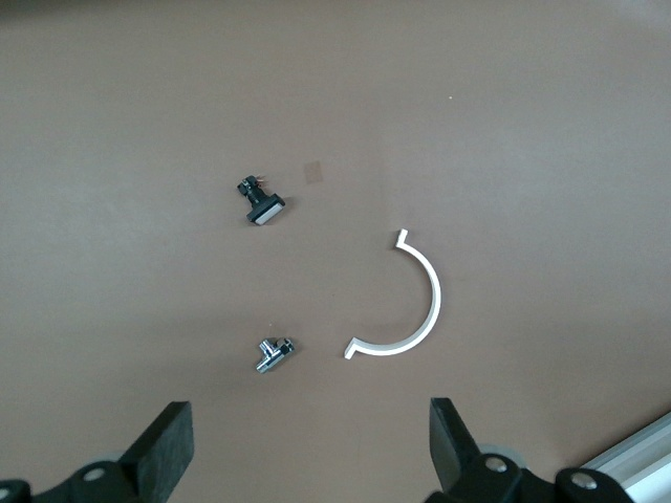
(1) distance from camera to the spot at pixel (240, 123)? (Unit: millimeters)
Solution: about 570 millimeters
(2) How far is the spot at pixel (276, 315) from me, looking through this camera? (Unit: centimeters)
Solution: about 58.0 centimeters
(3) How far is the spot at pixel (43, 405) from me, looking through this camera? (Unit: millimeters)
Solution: about 599 millimeters
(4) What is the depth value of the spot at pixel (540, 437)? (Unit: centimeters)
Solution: about 57.4 centimeters
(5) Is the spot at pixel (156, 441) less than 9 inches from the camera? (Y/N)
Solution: Y
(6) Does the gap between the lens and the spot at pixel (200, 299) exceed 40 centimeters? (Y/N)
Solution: Y
